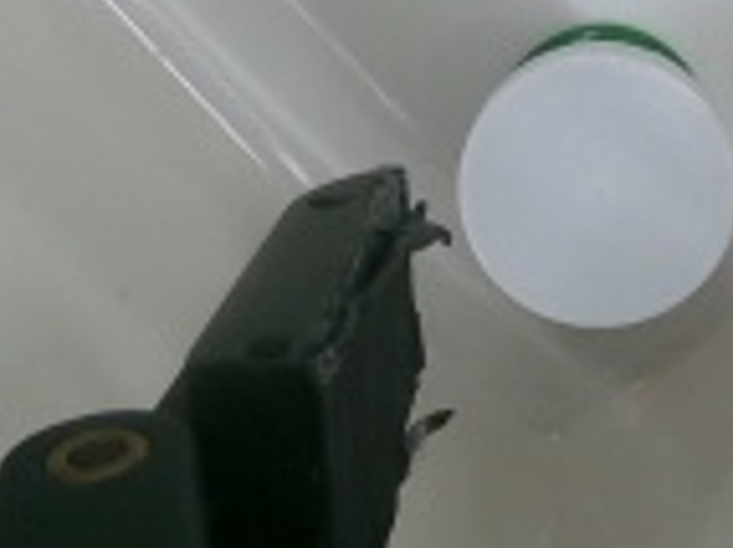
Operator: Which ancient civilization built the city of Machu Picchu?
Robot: The Inca
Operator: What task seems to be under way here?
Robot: The gripper may be about to pick up the round white-topped object, or may have just let it go.
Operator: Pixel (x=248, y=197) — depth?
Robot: Seen from the camera, pixel (x=248, y=197) lies at a depth of 21.8cm.
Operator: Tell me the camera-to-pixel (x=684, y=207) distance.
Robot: Pixel (x=684, y=207) appears at a camera distance of 15.0cm.
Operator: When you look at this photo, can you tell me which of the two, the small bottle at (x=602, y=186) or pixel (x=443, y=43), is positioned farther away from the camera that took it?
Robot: Comparing how far the small bottle at (x=602, y=186) and pixel (x=443, y=43) are from the camera, the farther is pixel (x=443, y=43).
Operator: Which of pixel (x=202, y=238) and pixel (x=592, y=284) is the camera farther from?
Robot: For pixel (x=202, y=238) versus pixel (x=592, y=284), the deeper object is pixel (x=202, y=238).
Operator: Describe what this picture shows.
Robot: A dark, worn gripper reaches in from the lower left beside a round white object with a green edge, over a pale greyish surface with shiny streaks.
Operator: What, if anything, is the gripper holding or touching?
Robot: The gripper doesn't appear to be holding or touching anything.
